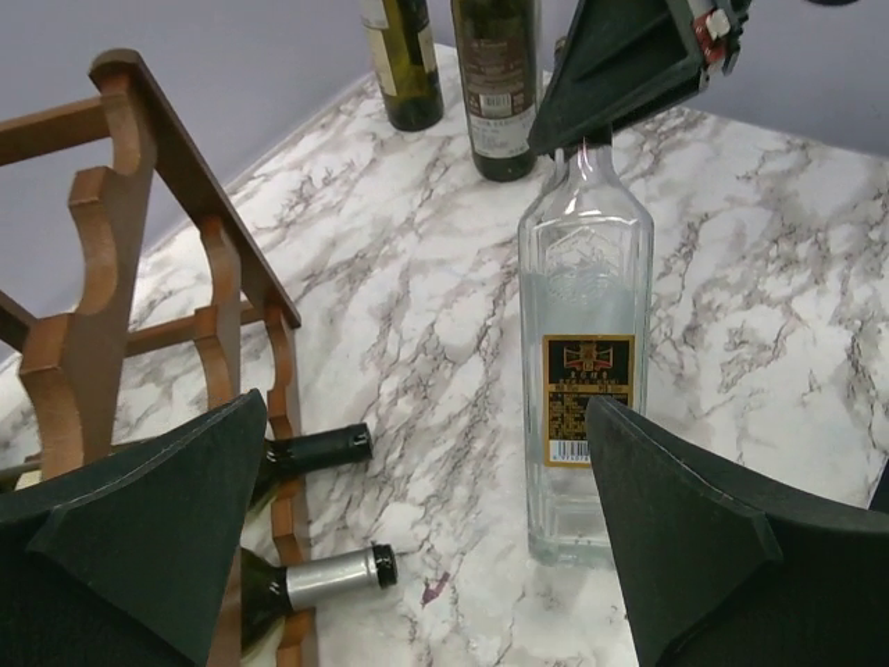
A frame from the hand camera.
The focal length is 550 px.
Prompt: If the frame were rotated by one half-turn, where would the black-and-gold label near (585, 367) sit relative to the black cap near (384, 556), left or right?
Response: left

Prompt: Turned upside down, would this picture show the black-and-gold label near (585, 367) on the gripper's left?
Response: yes

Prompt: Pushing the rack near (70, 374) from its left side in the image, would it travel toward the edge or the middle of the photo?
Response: the middle

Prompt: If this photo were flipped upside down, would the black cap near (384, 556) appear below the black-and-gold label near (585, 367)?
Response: no

